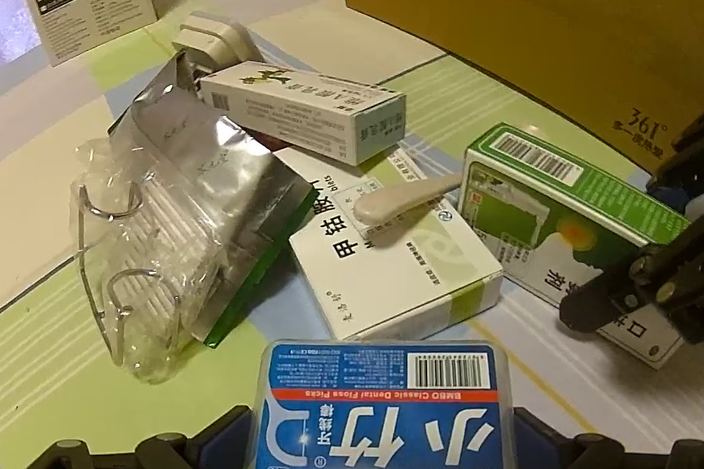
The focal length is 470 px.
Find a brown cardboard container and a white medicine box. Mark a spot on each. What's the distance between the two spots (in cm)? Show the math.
Brown cardboard container: pixel (546, 19), depth ≈ 23.7 cm
White medicine box: pixel (389, 254), depth ≈ 18.4 cm
Gap across the image ≈ 18.5 cm
Depth gap = 23.7 − 18.4 = 5.3 cm
Distance = √(gap across the image² + depth gap²) = √(18.5² + 5.3²) = 19.2 cm
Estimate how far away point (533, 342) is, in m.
0.19
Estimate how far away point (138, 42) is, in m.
0.37
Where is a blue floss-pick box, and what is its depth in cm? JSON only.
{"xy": [379, 407], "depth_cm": 13.5}
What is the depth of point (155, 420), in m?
0.17
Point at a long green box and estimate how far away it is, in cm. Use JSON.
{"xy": [550, 196], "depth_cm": 16.5}
